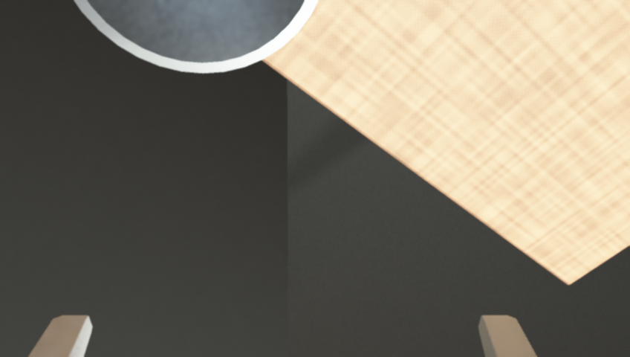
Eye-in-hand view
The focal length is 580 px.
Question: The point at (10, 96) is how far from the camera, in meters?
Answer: roughly 0.608 m

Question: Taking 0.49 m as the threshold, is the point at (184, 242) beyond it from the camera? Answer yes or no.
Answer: yes

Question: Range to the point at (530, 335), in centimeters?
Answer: roughly 181.3 cm

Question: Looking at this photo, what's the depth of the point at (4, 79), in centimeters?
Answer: roughly 61.7 cm

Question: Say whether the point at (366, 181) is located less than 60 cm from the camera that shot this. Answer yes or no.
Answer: no

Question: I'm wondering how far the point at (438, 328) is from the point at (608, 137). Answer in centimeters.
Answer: roughly 155.1 cm

